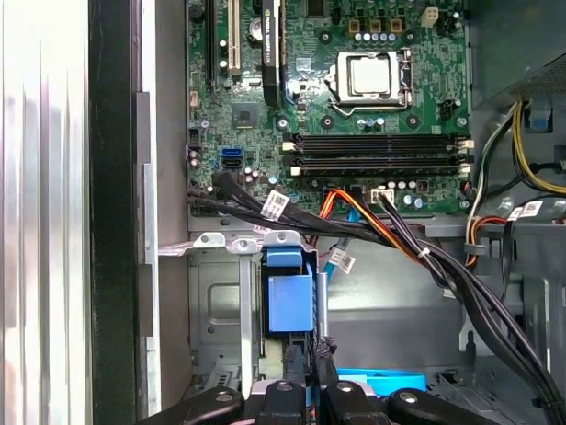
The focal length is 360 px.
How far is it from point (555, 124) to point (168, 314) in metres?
0.373

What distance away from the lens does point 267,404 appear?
103mm

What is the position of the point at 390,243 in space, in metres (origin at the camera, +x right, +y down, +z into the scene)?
(0.078, 0.022, 0.261)

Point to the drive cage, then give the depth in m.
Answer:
(217,307), 0.322 m

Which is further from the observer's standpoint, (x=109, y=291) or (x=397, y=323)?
(x=397, y=323)

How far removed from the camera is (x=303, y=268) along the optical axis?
18.2 centimetres

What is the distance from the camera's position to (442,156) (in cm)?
31.1

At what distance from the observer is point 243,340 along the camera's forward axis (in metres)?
0.172

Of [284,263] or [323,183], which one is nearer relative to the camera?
[284,263]

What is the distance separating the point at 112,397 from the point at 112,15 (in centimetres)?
16.3

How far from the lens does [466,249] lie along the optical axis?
0.981 ft

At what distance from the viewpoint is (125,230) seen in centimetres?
15.3

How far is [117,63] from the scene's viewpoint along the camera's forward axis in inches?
6.13

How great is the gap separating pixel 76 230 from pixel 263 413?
0.972ft

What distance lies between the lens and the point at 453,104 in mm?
313

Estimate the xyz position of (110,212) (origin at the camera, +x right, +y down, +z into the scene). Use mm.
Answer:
(-73, 0, 153)

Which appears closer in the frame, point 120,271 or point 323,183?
point 120,271

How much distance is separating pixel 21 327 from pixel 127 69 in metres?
0.290
